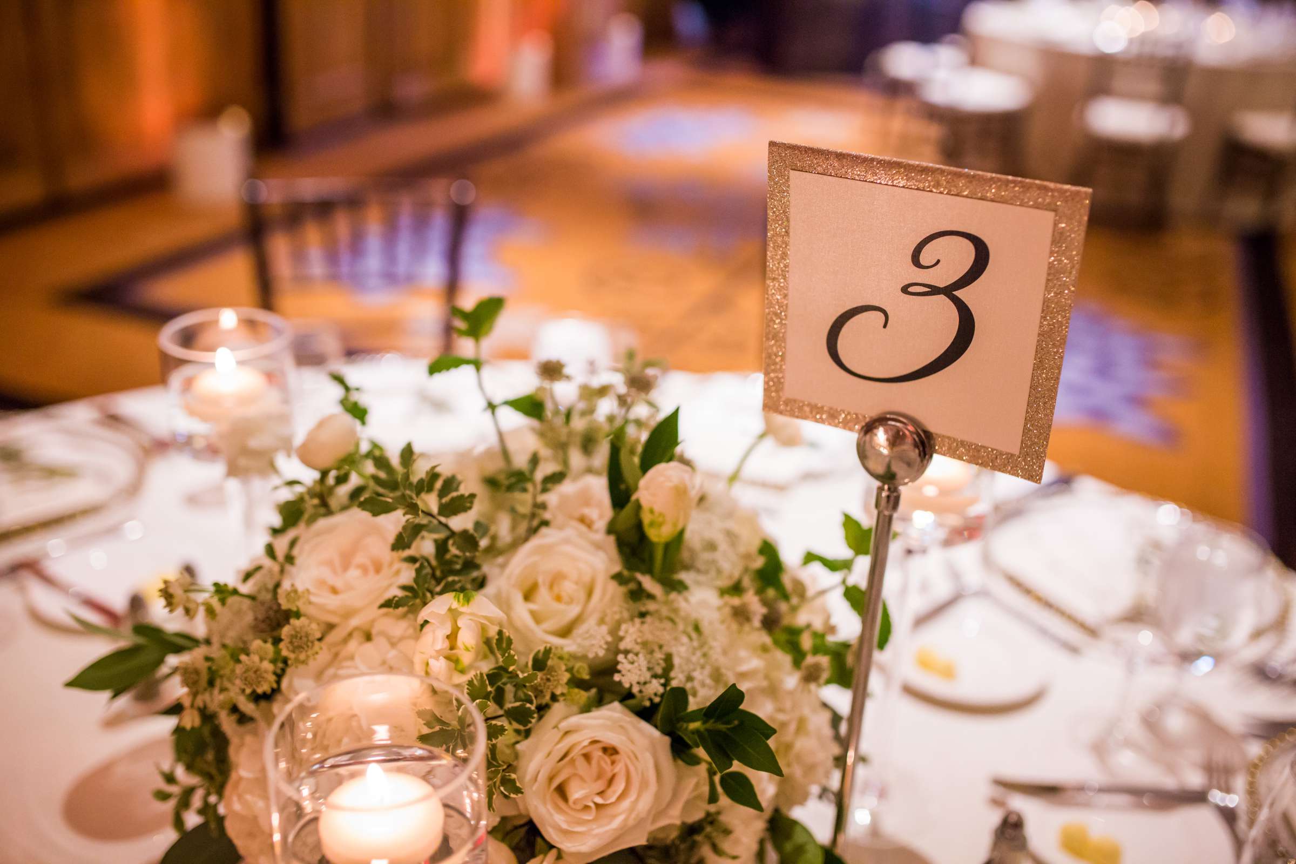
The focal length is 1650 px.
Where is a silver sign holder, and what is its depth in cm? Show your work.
Location: (891, 470)
Opposite edges: (836, 851), (898, 412)
Size in pixels = √((898 - 836)² + (851 - 412)²) = 443 px
Actual size ≈ 21.2 cm
Distance = focal length · actual size / size in pixels = 1650 · 21.2 / 443 = 79.0 cm
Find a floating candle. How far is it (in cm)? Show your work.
Location: (224, 389)
Opposite edges: (184, 407), (263, 373)
Size in pixels = √((263 - 184)² + (407 - 373)²) = 86 px
Actual size ≈ 5.5 cm
Distance = focal length · actual size / size in pixels = 1650 · 5.5 / 86 = 105.5 cm
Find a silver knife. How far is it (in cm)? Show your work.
Location: (1105, 793)
Opposite edges: (993, 780), (1208, 798)
Size in pixels = √((1208 - 993)² + (798 - 780)²) = 216 px
Actual size ≈ 13.1 cm
Distance = focal length · actual size / size in pixels = 1650 · 13.1 / 216 = 100.1 cm
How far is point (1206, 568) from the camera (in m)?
1.068
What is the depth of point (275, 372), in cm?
107.8
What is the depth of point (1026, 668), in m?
1.108
